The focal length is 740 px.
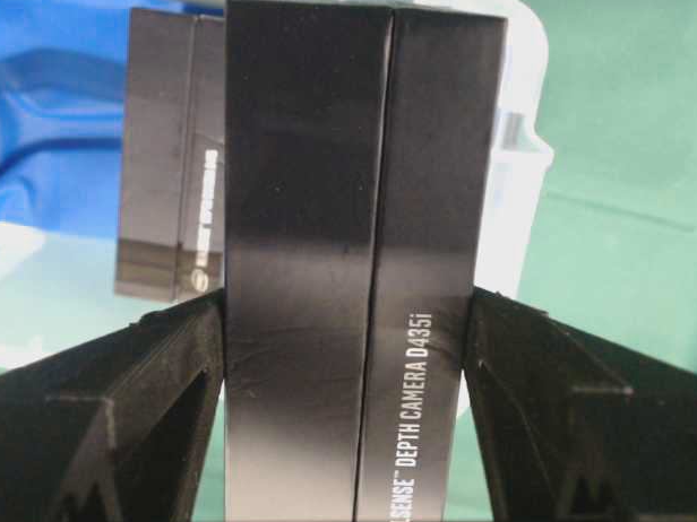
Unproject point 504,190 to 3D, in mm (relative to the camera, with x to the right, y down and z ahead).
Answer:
(66, -30, 312)

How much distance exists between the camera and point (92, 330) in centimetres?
50.4

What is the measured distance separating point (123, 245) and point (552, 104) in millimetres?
264

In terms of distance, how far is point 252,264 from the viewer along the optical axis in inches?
5.68

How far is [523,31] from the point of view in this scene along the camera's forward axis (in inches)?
11.15

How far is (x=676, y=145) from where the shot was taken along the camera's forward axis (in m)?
0.448

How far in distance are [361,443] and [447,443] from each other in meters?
0.019

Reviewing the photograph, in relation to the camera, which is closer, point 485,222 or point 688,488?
point 688,488

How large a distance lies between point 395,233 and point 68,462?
7.8 centimetres

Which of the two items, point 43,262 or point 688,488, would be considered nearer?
point 688,488

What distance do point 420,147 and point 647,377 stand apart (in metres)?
0.060

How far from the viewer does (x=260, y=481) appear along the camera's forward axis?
160 mm

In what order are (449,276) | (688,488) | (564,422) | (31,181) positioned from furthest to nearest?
(31,181) > (449,276) > (564,422) > (688,488)

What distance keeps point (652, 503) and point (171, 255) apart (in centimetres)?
32.7

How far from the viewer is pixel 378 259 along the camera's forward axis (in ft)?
0.480

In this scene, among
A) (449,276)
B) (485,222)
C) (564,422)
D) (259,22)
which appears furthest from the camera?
(485,222)

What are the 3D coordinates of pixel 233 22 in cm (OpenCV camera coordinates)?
(-2.0, -4.1, 12.6)

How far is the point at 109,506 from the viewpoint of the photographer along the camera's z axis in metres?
0.098

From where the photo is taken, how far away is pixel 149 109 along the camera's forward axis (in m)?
0.360

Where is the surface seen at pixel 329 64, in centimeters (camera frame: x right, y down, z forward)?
(-0.3, -3.5, 13.2)

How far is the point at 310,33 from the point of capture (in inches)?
5.10

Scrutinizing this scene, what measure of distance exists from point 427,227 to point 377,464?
0.056 metres

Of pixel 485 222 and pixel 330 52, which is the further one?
pixel 485 222
